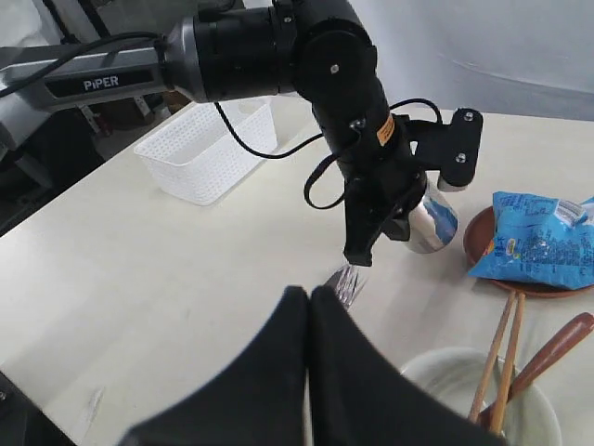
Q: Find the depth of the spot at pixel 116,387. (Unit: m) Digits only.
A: 0.516
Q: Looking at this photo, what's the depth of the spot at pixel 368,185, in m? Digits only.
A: 0.380
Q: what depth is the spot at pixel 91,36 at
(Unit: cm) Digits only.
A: 290.1
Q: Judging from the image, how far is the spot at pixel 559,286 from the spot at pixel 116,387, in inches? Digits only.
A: 18.8
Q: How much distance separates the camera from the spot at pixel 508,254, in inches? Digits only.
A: 18.3
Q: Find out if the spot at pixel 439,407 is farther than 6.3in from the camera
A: no
